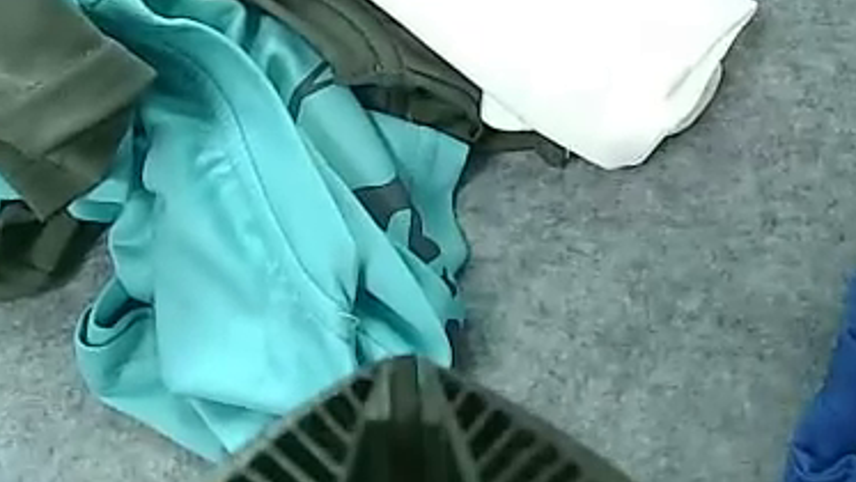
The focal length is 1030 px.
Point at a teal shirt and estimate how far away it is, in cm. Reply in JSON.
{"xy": [288, 242], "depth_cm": 31.4}
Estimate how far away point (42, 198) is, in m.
0.327
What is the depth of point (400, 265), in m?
0.310
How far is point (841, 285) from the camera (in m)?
0.344
